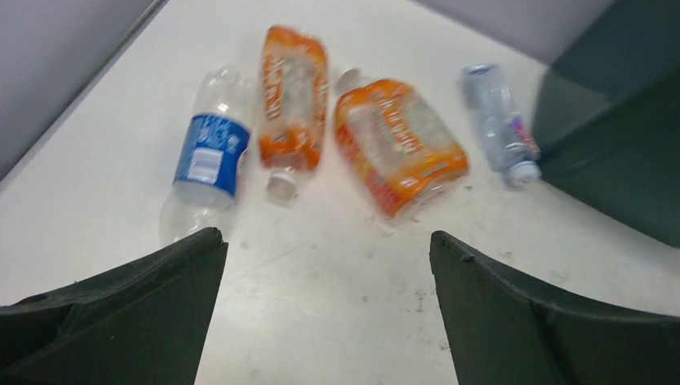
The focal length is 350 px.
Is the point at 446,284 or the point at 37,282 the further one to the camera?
the point at 37,282

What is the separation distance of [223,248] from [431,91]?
422 mm

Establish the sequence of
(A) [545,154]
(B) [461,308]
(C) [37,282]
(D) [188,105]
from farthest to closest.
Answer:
(A) [545,154]
(D) [188,105]
(C) [37,282]
(B) [461,308]

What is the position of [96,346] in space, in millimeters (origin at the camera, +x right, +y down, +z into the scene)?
(-50, 32, 71)

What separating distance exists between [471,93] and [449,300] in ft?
1.422

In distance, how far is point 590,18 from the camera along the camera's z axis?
49.0cm

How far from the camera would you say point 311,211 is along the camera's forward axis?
388mm

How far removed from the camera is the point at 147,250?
0.335 m

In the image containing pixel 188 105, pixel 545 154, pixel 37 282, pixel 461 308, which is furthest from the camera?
pixel 545 154

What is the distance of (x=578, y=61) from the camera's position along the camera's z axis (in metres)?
0.468

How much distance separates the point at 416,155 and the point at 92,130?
34.3cm

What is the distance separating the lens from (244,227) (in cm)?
36.5

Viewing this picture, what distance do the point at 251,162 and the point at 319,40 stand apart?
0.178 m

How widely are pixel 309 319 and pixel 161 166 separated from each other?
22.3cm

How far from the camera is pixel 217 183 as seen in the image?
1.061 ft

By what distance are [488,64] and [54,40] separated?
0.523 metres

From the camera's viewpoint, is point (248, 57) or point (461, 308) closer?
point (461, 308)

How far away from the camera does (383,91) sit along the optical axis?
39.1 cm

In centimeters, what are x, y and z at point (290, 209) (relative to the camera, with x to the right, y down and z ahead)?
(-5.5, 1.9, 38.3)

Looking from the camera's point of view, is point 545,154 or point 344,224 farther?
point 545,154

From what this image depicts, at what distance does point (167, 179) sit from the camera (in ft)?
1.199

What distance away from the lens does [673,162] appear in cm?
35.5

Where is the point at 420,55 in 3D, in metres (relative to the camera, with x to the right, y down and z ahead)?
(0.118, -0.200, 0.515)
